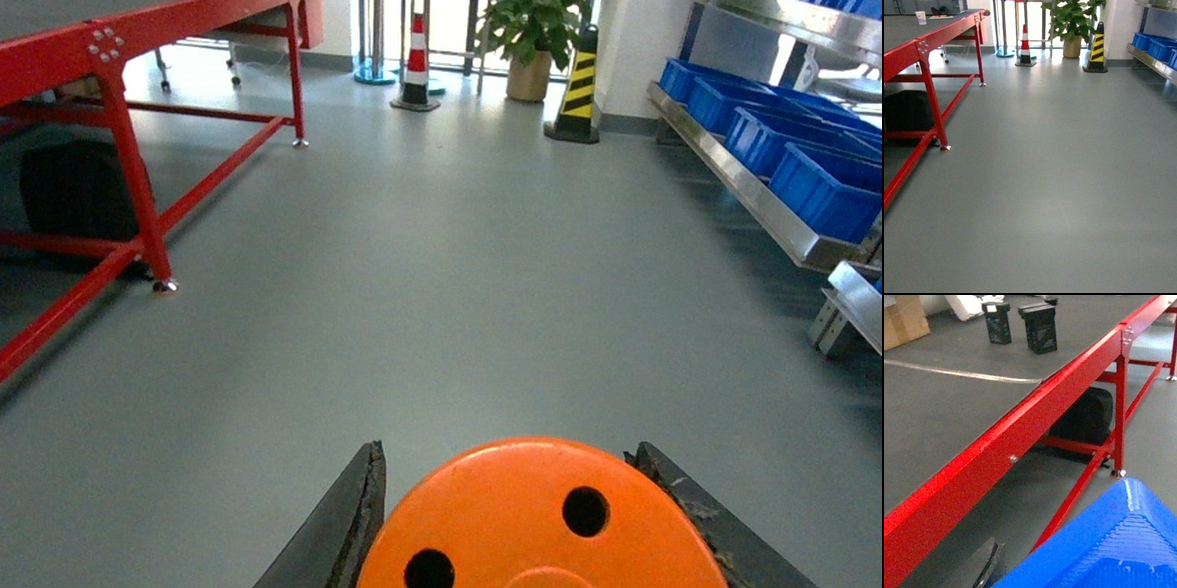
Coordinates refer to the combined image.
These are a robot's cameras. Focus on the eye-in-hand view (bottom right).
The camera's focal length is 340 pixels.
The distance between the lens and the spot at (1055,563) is 6.5 cm.
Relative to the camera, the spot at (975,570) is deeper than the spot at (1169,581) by 2.6 cm.
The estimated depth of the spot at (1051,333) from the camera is 107.9 cm.
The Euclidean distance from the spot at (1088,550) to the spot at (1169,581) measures 1.6 cm.
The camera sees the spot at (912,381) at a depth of 102.8 cm.
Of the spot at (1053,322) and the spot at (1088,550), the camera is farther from the spot at (1053,322).
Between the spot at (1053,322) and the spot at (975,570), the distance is 107.7 cm.
